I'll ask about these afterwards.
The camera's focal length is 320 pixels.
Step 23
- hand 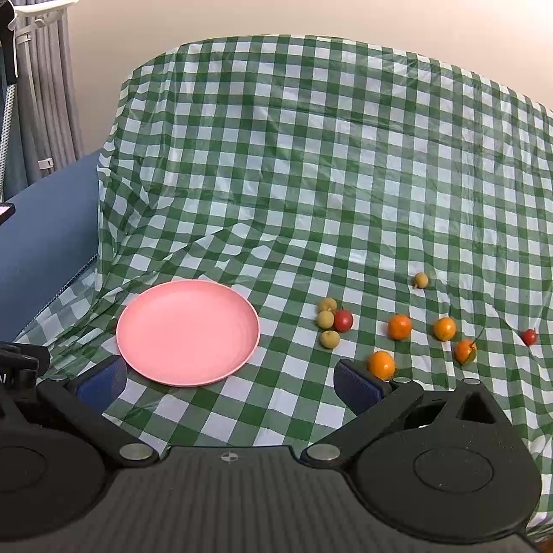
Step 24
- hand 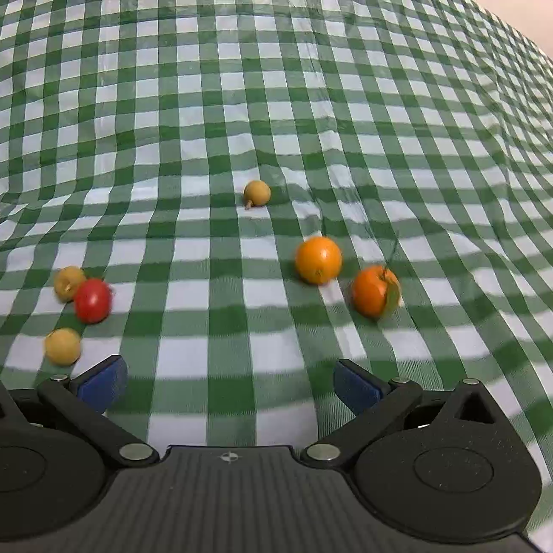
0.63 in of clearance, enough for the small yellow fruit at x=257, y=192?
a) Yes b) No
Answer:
b)
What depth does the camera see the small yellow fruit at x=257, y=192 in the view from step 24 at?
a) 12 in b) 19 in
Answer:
a)
